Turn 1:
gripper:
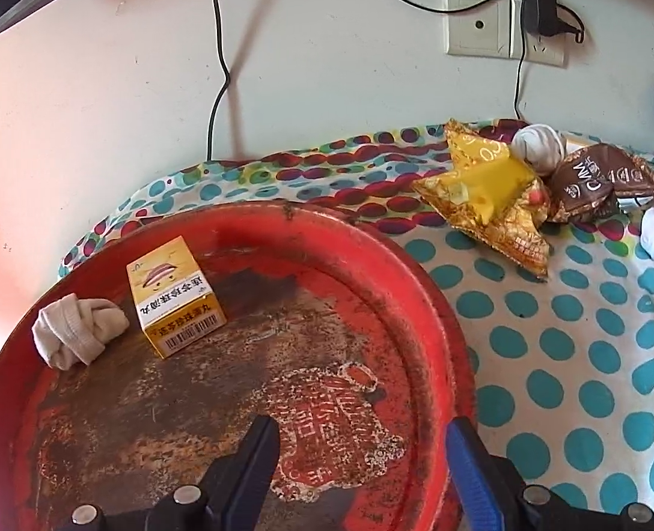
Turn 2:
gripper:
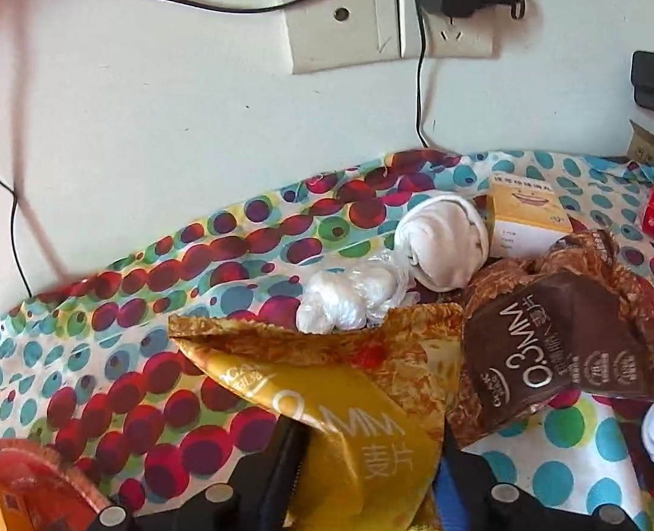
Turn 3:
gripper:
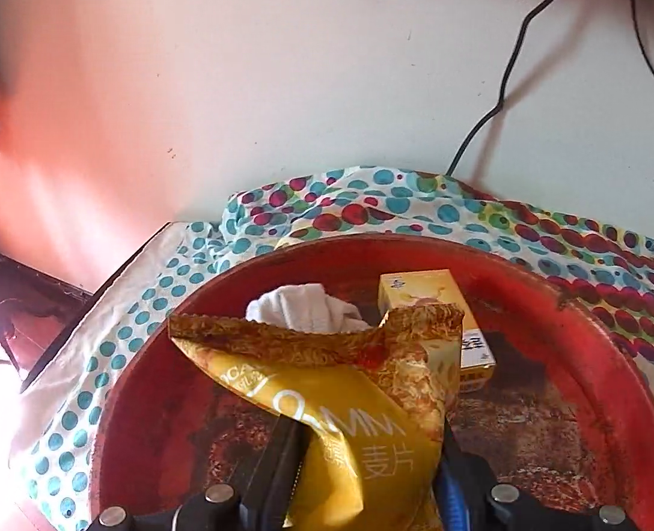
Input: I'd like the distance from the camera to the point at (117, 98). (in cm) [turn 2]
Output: That's 22.4 cm.
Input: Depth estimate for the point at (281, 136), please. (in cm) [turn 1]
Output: Somewhere near 44.2 cm.
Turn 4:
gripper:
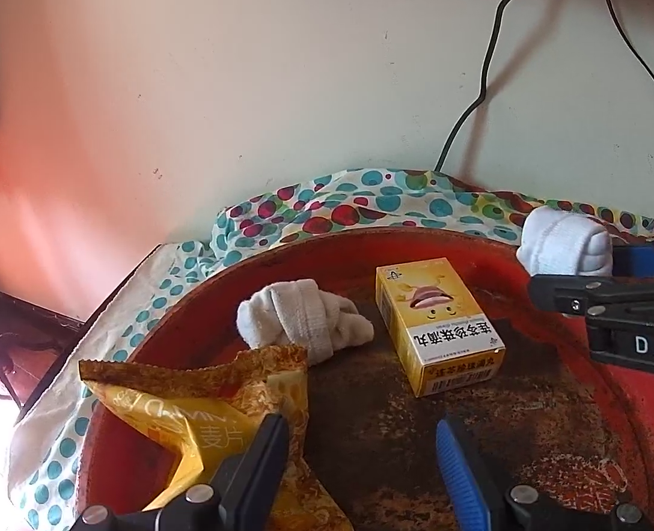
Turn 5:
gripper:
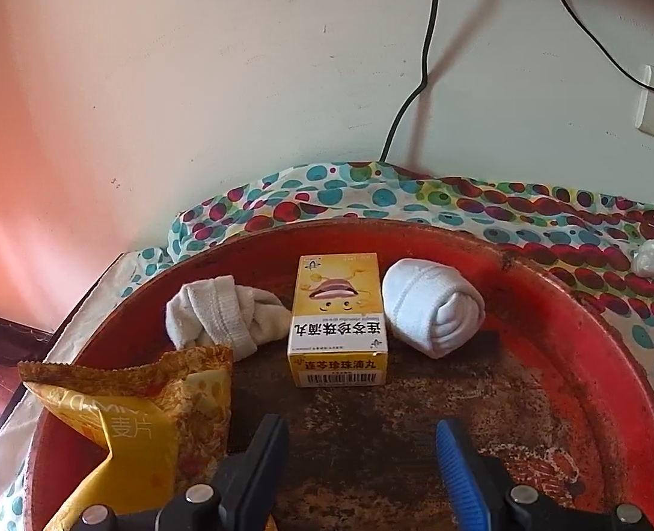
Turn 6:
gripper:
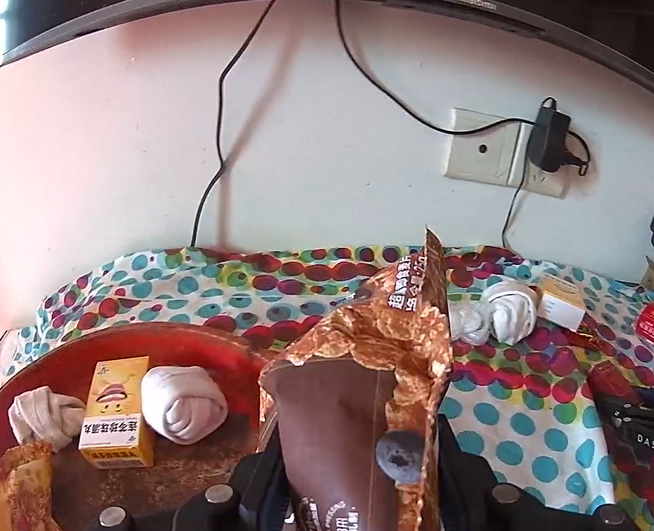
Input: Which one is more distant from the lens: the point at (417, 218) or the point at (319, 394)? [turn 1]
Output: That would be the point at (417, 218).
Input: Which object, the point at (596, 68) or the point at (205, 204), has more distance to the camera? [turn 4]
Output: It would be the point at (205, 204).
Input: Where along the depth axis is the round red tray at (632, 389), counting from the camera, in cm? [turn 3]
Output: Roughly 16.5 cm from the viewpoint.
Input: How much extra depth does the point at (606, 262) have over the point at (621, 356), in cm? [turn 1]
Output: 6.8 cm more distance.
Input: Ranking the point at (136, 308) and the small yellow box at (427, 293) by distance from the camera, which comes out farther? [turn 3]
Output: The point at (136, 308) is further away.
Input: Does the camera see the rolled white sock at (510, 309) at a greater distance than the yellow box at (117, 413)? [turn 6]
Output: Yes
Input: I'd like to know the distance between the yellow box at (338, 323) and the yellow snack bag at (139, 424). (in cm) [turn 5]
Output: About 11.4 cm apart.
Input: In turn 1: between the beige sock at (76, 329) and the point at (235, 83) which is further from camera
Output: The point at (235, 83), by depth.
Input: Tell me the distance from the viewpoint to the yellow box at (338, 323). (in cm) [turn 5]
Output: Its depth is about 19.4 cm.
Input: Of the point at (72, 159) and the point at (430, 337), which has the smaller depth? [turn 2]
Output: The point at (430, 337).
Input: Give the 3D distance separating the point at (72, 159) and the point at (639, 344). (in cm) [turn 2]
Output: It comes to 37.7 cm.
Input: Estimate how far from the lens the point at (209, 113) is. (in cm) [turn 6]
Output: It's 37.9 cm away.
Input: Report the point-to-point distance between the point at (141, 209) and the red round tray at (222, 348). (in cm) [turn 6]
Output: I'd say 26.4 cm.
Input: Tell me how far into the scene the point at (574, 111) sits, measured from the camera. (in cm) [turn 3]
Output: Approximately 31.2 cm.
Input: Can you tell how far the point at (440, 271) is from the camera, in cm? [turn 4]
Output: Roughly 23.2 cm from the viewpoint.
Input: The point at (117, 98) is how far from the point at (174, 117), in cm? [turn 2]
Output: Around 5.0 cm, point to point.
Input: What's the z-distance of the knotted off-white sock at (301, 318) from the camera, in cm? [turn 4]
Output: Close to 19.3 cm.
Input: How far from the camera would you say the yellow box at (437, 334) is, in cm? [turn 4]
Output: The yellow box at (437, 334) sits about 18.9 cm away.
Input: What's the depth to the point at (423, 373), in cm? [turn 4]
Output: That's 17.7 cm.
